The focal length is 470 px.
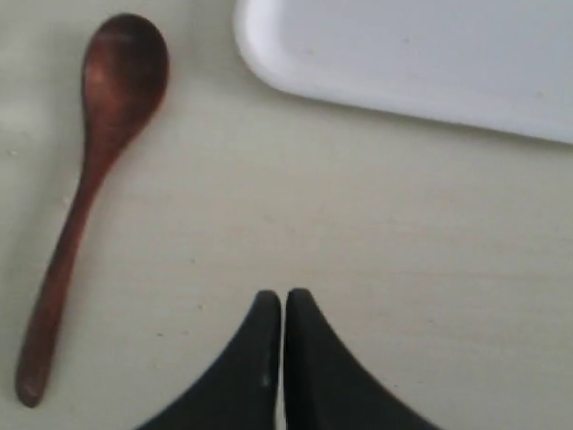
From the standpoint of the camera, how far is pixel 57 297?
218 mm

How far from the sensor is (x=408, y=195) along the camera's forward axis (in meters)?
0.211

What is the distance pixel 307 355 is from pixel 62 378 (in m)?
0.181

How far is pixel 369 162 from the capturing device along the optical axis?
214 millimetres

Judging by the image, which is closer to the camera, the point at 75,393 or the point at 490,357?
the point at 490,357

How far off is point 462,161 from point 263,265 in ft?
0.330

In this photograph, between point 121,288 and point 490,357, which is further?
point 121,288

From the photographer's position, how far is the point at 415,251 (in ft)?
0.686

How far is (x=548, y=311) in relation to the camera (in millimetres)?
201

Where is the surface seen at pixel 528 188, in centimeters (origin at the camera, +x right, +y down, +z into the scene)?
(10.5, -1.2, 20.5)

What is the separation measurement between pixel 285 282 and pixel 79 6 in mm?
171

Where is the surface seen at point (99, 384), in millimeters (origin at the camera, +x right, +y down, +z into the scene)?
(-86, 78, 222)

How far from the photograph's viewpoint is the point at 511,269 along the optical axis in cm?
20.4

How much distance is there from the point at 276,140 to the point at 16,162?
12.9 centimetres

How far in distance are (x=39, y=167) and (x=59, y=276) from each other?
0.056 m

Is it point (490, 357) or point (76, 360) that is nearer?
point (490, 357)

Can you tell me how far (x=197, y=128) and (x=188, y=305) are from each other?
0.083m

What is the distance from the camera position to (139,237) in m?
0.224

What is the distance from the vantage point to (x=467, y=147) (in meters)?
0.210

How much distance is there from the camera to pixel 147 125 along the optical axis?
0.228m

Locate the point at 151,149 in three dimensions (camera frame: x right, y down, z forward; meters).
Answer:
(-0.065, -0.031, 0.227)
